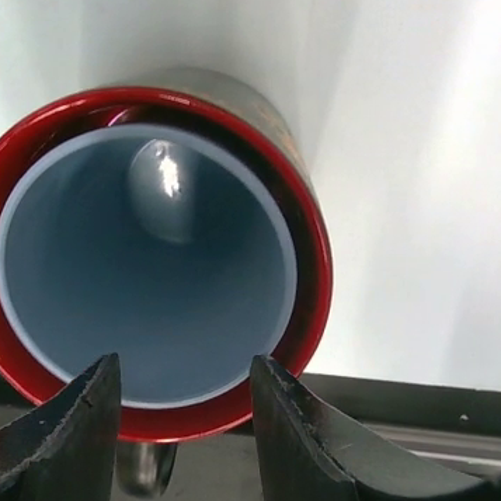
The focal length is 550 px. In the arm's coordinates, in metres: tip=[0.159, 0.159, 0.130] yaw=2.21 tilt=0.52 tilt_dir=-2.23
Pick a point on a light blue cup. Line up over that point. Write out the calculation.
Light blue cup: pixel (143, 288)
Spot straight below the gripper: (202, 319)
Offset right in the image ≈ -0.024 m
Offset up in the image ≈ 0.001 m
Image right, in the arm's axes = (cos(yaw), sin(yaw)) = (cos(2.21), sin(2.21)) = (-0.597, 0.803)
Image up, in the arm's axes = (-sin(yaw), cos(yaw)) = (-0.803, -0.597)
Move = offset right × image right + offset up × image up = -0.024 × (-0.597, 0.803) + 0.001 × (-0.803, -0.597) = (0.014, -0.020) m
New position = tip + move = (0.159, 0.159) + (0.014, -0.020) = (0.173, 0.139) m
Length of the move = √(0.014² + (-0.020)²) = 0.024 m
Already lined up (within 0.02 m)? 0.024 ≥ 0.02, so no
